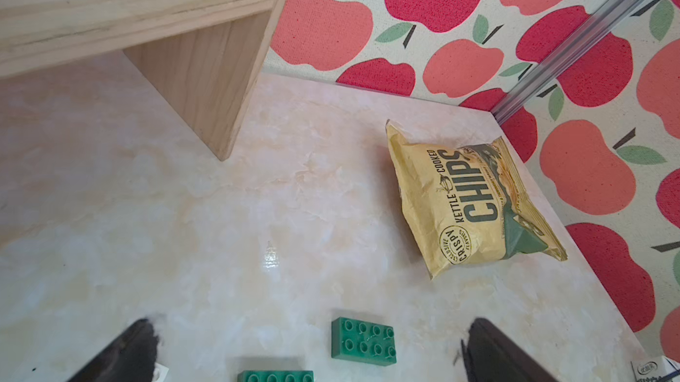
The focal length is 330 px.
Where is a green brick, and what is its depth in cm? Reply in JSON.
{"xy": [363, 342], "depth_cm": 32.2}
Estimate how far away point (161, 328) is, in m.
0.28
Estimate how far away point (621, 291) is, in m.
0.59
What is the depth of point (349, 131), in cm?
53.5
